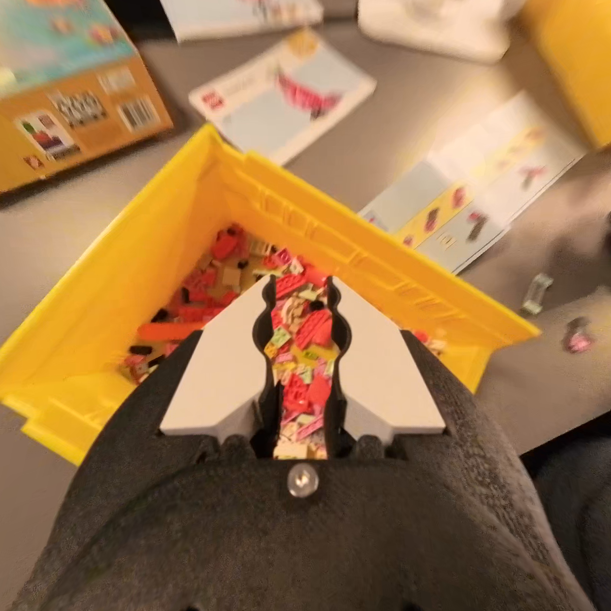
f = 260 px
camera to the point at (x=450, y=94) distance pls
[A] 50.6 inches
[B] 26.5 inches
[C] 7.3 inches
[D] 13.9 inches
D

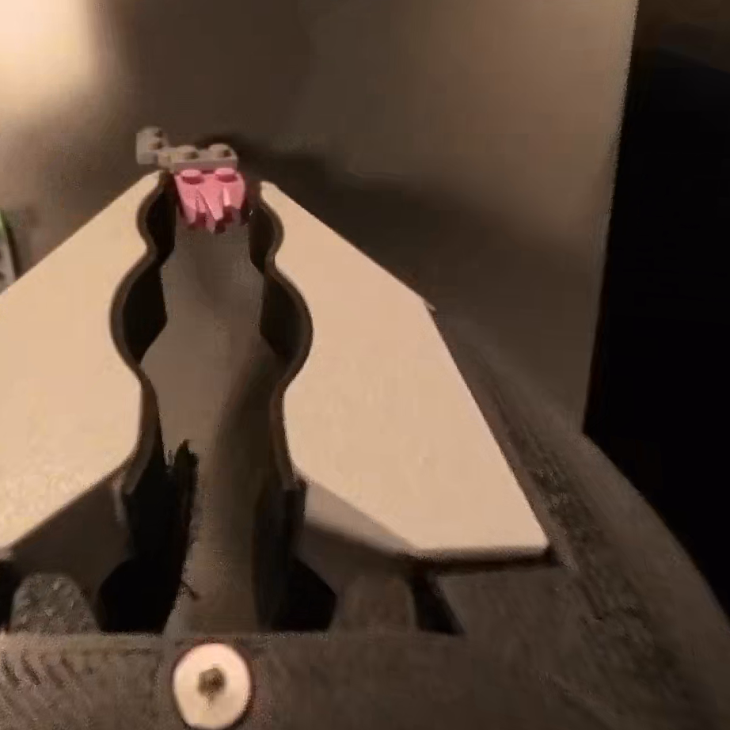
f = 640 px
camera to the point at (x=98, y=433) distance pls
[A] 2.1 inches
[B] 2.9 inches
B

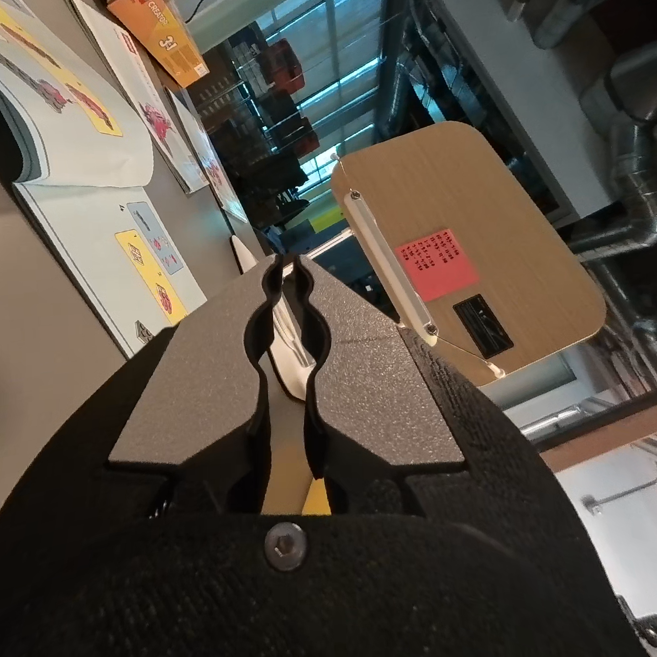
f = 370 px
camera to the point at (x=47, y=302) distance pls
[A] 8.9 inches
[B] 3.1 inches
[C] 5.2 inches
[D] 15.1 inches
C

